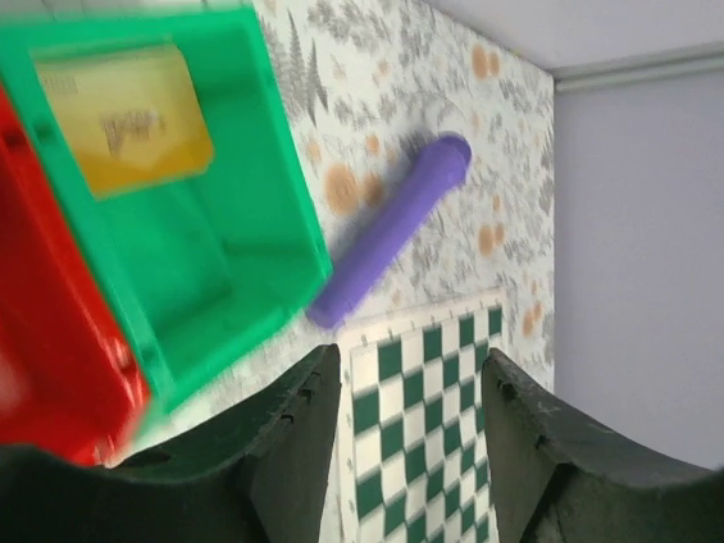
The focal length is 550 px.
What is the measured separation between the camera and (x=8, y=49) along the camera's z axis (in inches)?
7.39

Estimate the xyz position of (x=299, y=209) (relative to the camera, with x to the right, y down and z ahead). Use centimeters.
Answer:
(-3.2, -3.2, 29.5)

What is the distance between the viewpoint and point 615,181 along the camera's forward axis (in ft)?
2.614

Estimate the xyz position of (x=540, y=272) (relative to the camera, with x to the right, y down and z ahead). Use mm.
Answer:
(263, 1, 792)

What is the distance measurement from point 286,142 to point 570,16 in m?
0.455

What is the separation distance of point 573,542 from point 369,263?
371mm

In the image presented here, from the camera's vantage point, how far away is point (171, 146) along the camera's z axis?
28.7 cm

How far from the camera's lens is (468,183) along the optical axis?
0.604m

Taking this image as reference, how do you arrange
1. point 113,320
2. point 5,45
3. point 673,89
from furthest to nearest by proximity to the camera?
point 673,89 > point 113,320 > point 5,45

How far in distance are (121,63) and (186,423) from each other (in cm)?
19.9

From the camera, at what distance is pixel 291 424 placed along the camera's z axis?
0.294 ft

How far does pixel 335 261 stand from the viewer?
43.4 centimetres

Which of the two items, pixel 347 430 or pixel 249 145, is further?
pixel 347 430

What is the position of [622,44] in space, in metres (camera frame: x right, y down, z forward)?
(0.334, -0.292, 0.682)

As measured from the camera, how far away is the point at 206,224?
33.4cm

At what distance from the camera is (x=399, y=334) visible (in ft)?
1.653

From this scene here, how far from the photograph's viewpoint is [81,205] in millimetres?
205

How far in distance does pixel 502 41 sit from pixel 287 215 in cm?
48.8

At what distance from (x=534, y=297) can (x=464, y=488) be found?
0.968 ft

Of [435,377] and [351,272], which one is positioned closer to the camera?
[351,272]

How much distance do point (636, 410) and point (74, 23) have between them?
0.854m

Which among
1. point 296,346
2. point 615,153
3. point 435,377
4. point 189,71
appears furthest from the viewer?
point 615,153

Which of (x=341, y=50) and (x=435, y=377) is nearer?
(x=341, y=50)
